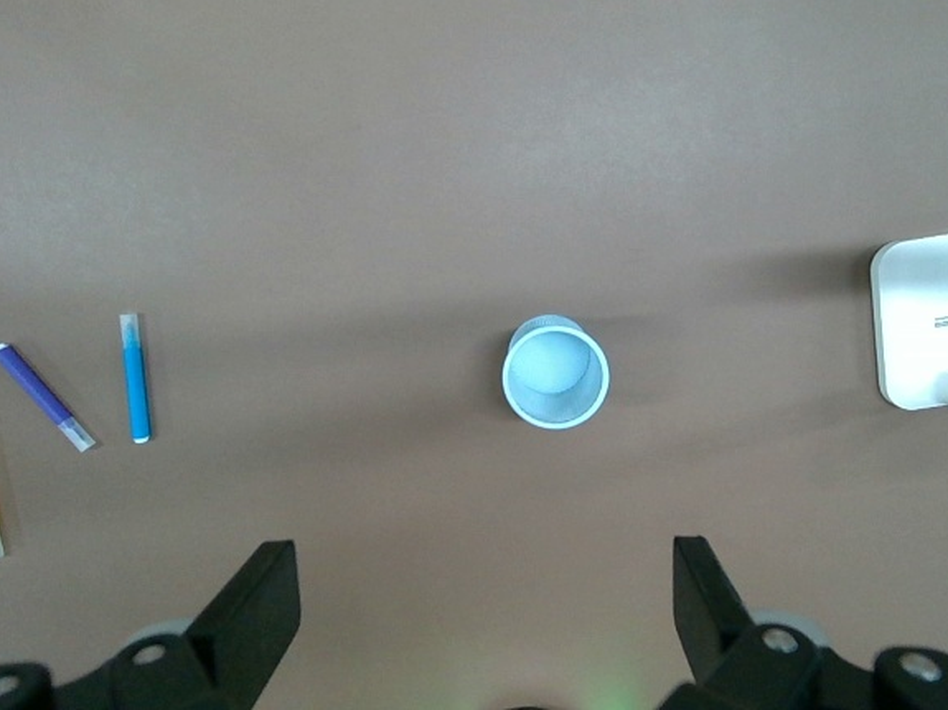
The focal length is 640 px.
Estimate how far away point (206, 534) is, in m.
0.665
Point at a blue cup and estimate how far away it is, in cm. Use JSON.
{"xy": [556, 373], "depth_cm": 62.0}
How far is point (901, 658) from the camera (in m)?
0.098
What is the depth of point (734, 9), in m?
0.576
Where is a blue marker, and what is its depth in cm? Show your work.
Position in the image: (137, 379)
Opposite edges: (130, 313), (142, 441)
Size in the image = sqrt((142 - 130)^2 + (441 - 313)^2) = 129 px
True size ≈ 12.9 cm
Distance from the camera = focal length * true size / size in the image = 640 * 12.9 / 129 = 64.0 cm
